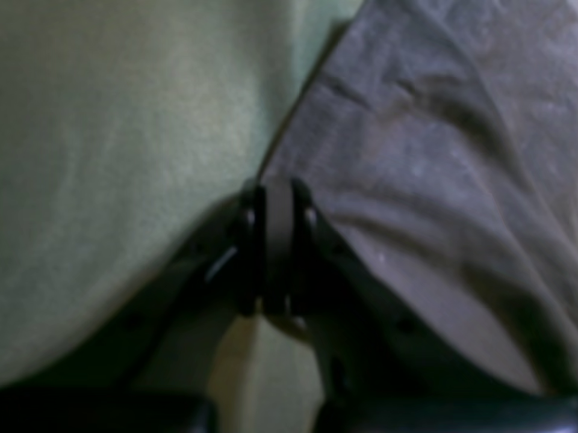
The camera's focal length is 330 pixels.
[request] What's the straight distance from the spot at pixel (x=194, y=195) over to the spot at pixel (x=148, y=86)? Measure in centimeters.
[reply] 3.9 centimeters
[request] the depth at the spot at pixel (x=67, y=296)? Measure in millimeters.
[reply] 90 millimeters
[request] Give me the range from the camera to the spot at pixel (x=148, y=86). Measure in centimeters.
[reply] 10.5 centimeters
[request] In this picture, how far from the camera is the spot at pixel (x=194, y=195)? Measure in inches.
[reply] 4.3 inches
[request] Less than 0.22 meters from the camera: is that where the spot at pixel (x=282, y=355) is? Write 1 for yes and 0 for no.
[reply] 1
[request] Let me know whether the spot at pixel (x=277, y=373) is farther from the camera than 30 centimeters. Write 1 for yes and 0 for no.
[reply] 0
